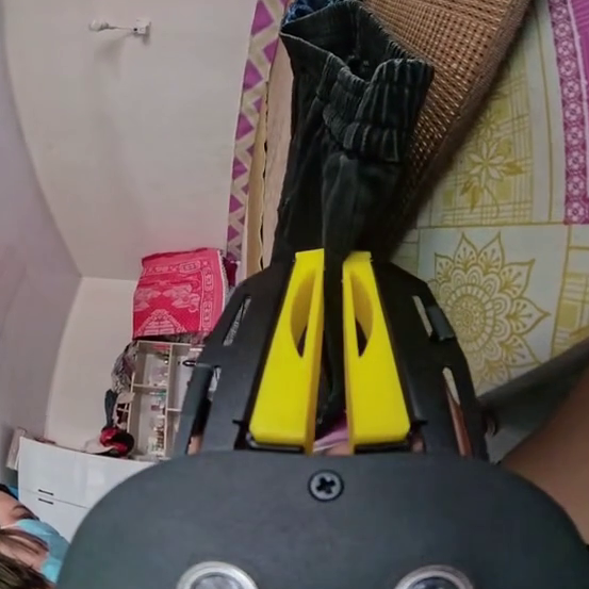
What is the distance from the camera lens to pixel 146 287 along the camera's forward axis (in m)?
3.313

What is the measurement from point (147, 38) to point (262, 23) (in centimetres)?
81.2

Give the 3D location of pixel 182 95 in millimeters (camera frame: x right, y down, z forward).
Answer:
(-880, -1428, 1886)

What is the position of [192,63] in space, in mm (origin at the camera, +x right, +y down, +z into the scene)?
(-772, -1558, 1682)

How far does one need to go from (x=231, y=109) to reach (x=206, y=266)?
5.866ft

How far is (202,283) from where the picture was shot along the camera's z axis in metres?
3.301

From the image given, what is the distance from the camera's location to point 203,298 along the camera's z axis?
325.1cm

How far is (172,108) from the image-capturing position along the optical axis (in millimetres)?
1965

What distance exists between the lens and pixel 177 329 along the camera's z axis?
3.152 m

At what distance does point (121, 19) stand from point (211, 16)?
2.092 feet

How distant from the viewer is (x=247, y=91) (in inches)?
73.53

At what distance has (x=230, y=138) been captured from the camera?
2247mm

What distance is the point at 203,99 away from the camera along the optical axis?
193.4 centimetres

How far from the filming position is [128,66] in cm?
162.6

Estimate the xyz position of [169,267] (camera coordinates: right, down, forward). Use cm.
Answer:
(-144.2, -28.0, 338.1)
